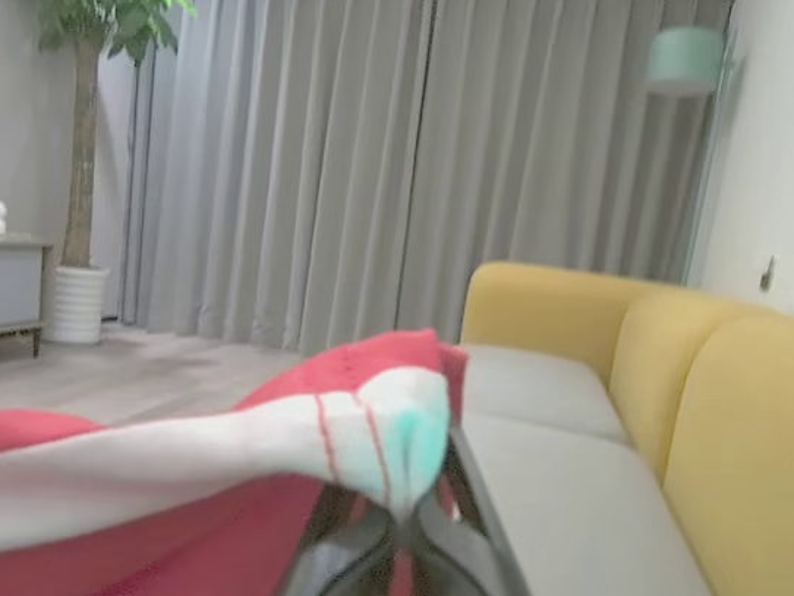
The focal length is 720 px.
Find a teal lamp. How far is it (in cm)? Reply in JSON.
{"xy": [684, 59], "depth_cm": 275.3}
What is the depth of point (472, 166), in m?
3.506
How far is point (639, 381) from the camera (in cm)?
187.8
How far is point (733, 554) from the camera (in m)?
0.956
